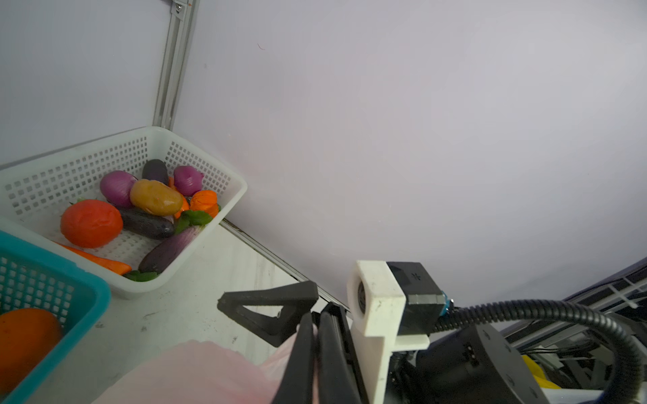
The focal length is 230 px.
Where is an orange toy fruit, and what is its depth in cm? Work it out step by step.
Location: (91, 221)
Opposite edges: (91, 199), (91, 247)
Span in pixels = 247 - 199 = 48 px
Real span ≈ 7.4 cm
Depth = focal length · real span / span in pixels = 230 · 7.4 / 48 = 35.5 cm
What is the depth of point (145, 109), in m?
0.53
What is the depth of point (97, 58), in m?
0.38
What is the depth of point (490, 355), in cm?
15.2
